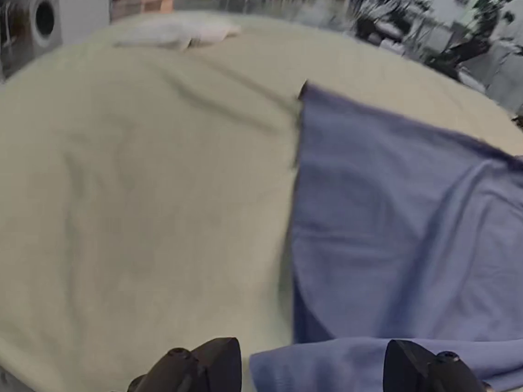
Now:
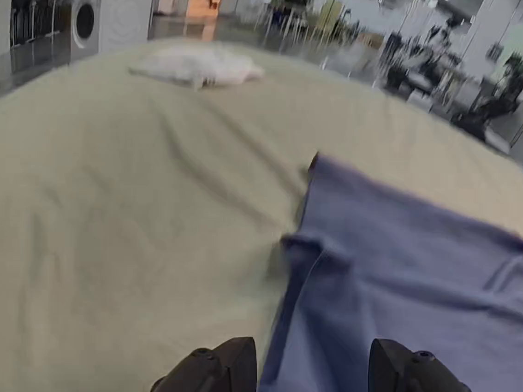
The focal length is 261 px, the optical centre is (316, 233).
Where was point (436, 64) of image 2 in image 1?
[405, 11]
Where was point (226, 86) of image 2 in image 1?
[210, 43]
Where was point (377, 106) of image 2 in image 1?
[350, 49]
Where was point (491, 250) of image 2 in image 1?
[463, 154]
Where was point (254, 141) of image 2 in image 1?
[250, 80]
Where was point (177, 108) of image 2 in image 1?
[173, 64]
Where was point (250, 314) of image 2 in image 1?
[277, 189]
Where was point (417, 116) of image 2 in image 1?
[390, 57]
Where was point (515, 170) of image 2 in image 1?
[489, 103]
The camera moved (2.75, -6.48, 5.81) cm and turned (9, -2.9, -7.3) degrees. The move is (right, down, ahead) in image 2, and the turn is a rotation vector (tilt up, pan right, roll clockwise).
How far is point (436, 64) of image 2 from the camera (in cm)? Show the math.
In image 1: (405, 11)
Lens distortion: too large to triangulate
Depth by eye ~ 310.8 cm
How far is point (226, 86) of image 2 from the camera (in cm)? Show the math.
In image 1: (210, 43)
Lens distortion: too large to triangulate
Depth by eye ~ 46.4 cm
